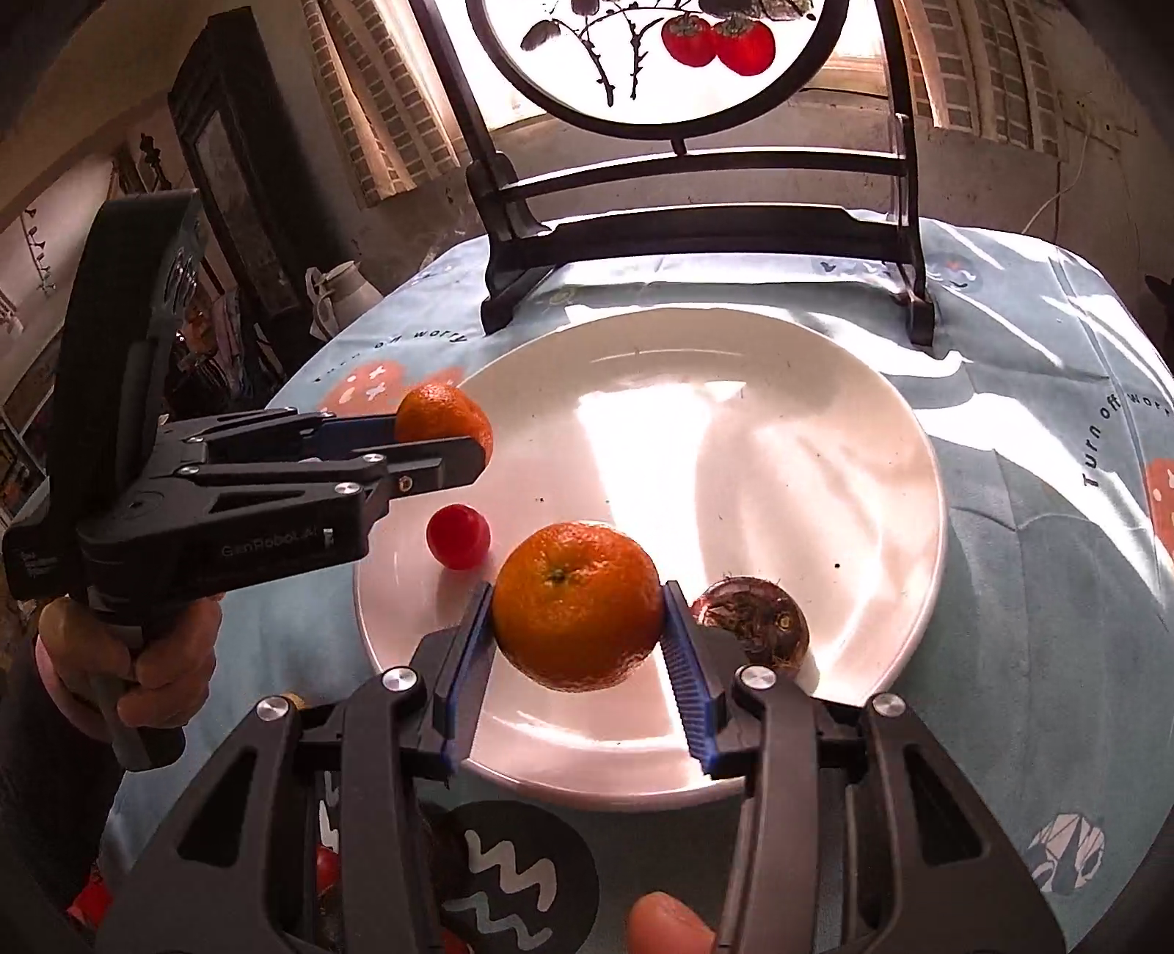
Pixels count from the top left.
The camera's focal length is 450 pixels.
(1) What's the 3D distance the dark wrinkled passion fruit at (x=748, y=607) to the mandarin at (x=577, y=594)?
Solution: 63 mm
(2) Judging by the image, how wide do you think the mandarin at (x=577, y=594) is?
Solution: 41 mm
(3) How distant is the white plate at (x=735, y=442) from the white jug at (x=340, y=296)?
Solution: 963 mm
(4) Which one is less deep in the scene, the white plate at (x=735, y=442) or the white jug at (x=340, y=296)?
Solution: the white plate
